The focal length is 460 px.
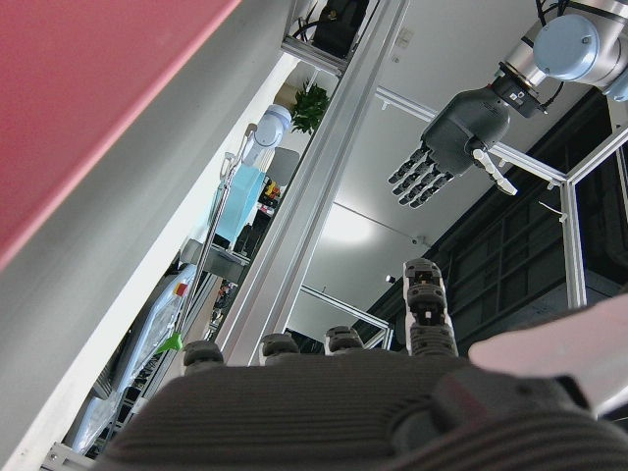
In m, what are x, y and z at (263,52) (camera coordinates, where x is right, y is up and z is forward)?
(-0.094, 0.338, 0.826)

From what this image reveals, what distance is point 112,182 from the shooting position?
0.44 m

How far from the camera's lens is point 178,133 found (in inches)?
22.45

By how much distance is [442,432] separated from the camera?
75mm

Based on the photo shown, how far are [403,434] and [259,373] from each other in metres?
0.03

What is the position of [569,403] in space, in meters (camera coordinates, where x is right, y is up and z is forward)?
(0.039, -0.025, 0.070)

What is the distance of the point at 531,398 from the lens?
0.07 m

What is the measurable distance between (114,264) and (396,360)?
525mm

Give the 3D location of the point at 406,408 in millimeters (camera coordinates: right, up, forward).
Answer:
(16, -30, 81)

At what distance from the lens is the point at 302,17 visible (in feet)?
3.41

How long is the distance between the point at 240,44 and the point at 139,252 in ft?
1.10

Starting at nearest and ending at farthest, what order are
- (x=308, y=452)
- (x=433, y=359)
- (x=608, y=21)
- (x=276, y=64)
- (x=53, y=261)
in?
(x=308, y=452)
(x=433, y=359)
(x=53, y=261)
(x=608, y=21)
(x=276, y=64)

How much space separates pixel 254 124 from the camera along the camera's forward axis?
3.371 ft

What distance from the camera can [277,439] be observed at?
7.5 cm

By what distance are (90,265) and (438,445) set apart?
48.6cm

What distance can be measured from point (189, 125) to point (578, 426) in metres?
0.60

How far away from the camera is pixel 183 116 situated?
562 mm

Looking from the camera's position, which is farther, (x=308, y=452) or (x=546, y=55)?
(x=546, y=55)

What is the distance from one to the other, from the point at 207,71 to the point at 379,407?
0.57m

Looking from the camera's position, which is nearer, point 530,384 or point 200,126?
point 530,384

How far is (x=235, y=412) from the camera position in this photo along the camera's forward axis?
8.0cm

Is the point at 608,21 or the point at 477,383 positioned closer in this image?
the point at 477,383

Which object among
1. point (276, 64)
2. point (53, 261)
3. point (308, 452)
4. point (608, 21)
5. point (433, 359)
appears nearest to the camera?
point (308, 452)
